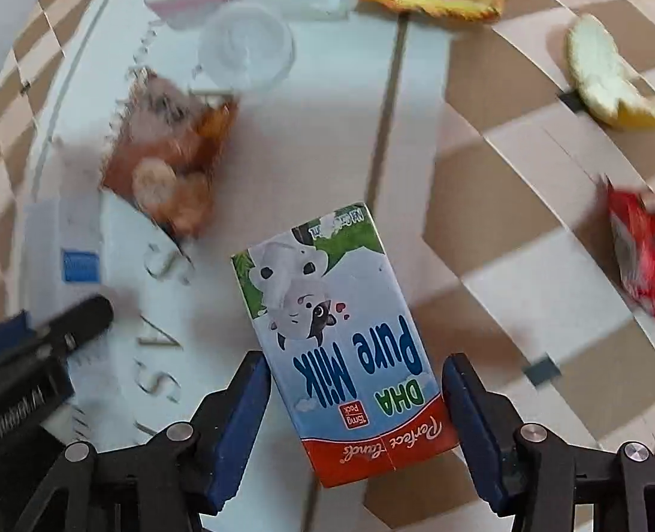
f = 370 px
In this image, the depth of the spot at x=467, y=279 is roughly fourteen centimetres.
From the viewpoint of this photo, the spot at x=373, y=180 is fifteen centimetres away.
The distance from the camera to the spot at x=645, y=413 is twelve centimetres.
Measured from the camera, the spot at x=431, y=513 is fourteen centimetres away.
When the spot at x=500, y=1 and the spot at x=135, y=24 are compared by camera distance, the farther is the spot at x=135, y=24.
From the viewpoint of this photo, the spot at x=329, y=234 is eleven centimetres away.
